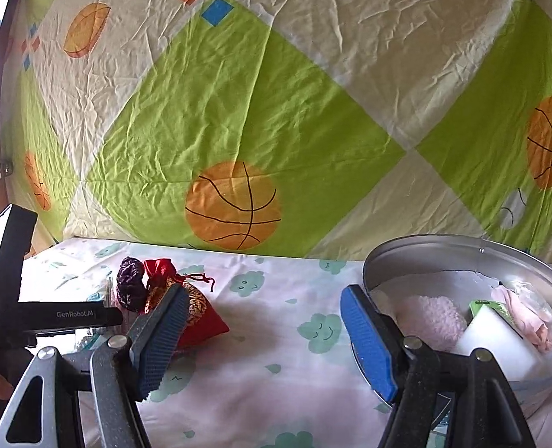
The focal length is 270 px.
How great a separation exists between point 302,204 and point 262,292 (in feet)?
0.438

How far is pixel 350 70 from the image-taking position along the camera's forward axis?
0.932ft

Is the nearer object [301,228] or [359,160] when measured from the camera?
[359,160]

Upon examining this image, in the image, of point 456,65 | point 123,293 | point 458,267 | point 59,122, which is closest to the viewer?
point 123,293

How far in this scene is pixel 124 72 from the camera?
33.1 centimetres

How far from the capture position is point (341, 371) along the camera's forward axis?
20.3 centimetres

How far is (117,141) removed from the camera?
374 mm

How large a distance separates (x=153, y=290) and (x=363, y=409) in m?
0.221

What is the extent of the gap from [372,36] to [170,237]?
1.454 feet

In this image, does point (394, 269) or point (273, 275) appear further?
point (273, 275)

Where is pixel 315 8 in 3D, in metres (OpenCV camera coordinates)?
(0.056, -0.282, 0.261)

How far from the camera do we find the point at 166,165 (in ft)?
1.219

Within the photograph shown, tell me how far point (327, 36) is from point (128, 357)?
367 mm

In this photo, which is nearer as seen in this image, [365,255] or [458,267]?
[458,267]

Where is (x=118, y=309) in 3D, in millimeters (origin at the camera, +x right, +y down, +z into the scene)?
(-148, 83, 212)

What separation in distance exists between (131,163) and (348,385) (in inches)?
16.82

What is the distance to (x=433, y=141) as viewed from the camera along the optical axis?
0.307 metres

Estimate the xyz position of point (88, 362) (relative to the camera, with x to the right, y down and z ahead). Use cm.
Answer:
(-5.9, 4.5, 6.1)

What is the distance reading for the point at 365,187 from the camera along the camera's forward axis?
0.351m

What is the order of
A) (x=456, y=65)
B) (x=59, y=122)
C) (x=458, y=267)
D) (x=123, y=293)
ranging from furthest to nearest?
(x=59, y=122) → (x=458, y=267) → (x=456, y=65) → (x=123, y=293)

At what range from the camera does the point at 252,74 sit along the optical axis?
30.6 cm

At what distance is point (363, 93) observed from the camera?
0.963 ft

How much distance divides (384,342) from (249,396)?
157 mm
